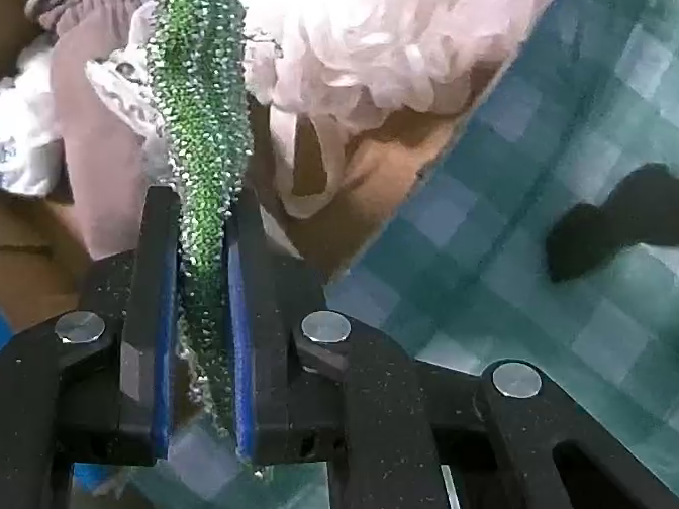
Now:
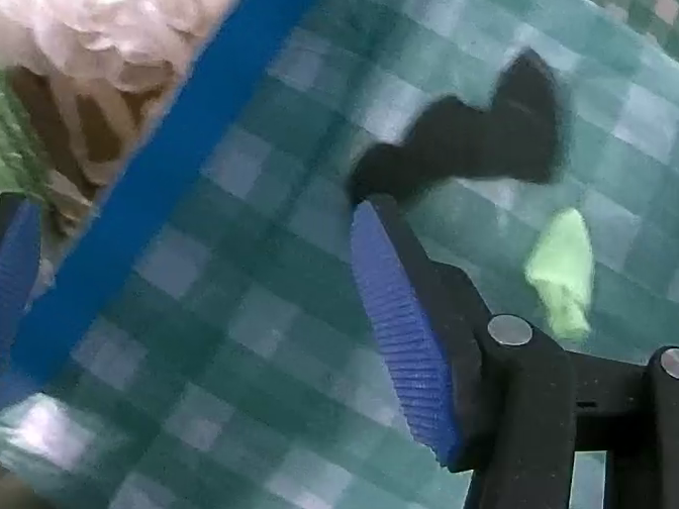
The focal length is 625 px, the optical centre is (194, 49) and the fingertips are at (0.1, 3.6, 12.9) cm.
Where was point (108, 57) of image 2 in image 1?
[345, 94]
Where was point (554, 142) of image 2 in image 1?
out of view
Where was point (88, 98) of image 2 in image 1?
[310, 132]
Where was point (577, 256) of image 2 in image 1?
out of view
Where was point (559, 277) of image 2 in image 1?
out of view
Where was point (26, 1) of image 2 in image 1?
[276, 29]
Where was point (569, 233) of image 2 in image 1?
out of view
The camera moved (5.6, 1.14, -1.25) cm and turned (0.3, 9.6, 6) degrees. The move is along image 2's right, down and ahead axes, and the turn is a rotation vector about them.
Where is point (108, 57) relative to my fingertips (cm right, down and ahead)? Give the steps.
Same point in image 1: (345, 94)
Lens distortion: small
Corrected for the turn = (345, 94) rotated by (-0.3, -9.6, -6) degrees = (242, 86)
Shift in x = 242 - 108 = 134 px
Pixels from centre = 242 - 194 = 48 px
Depth = (focal length · move right - pixels from centre · move ahead) / shift = (625 · 5.6 - 48 · (-1.25)) / 134 = (3500 - (-60)) / 134 = 3560 / 134 = 26.6 cm
Right of the camera = (x - centre x) · depth / focal length = (108 - 194) · 26.6 / 625 = -3.7 cm
Down from the camera = (y - centre y) · depth / focal length = (57 - 49) · 26.6 / 625 = 0.3 cm
Offset = (right, down, depth) - fingertips = (-3.7, 0.3, 26.6) - (0.1, 3.6, 12.9) = (-3.8, -3.3, 13.7) cm
Is that point where the fingertips would close? no
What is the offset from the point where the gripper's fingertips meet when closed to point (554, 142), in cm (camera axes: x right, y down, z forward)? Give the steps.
Same point in image 1: out of view, so can't triangulate
Estimated depth ≈ 24.5 cm
Right of the camera ≈ 16.2 cm
Down from the camera ≈ 4.2 cm
Offset = (right, down, depth) - fingertips = (16.2, 4.2, 24.5) - (0.1, 3.6, 12.9) = (16.1, 0.6, 11.6) cm
Is that point where the fingertips would close? no
